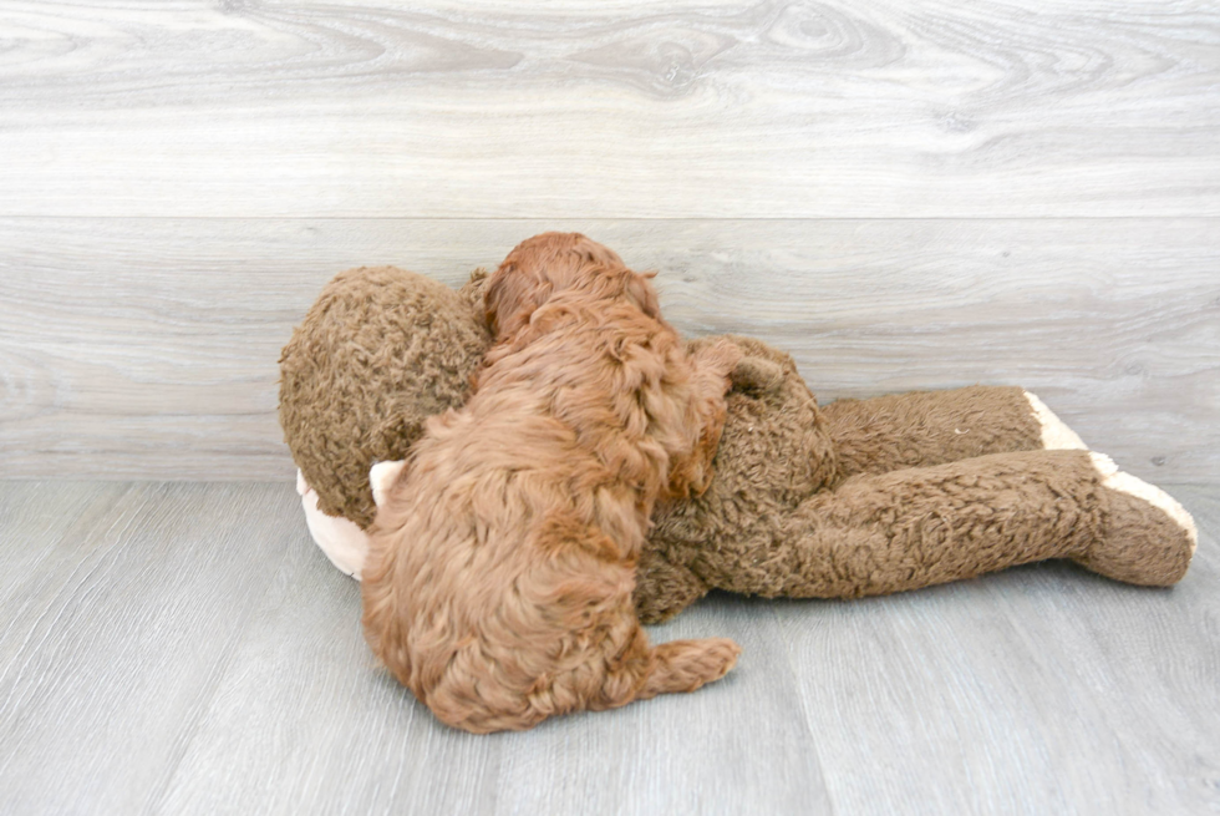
### Find the depth of the puppy at (x=548, y=502). A rough figure will do.
60 cm

### How far away does the teddy bear at (x=764, y=466) sit from the point where this was shot? A rough figure will do.
71 cm

### how big is the teddy bear at (x=764, y=466) lengthwise
A rough figure will do.
58 cm

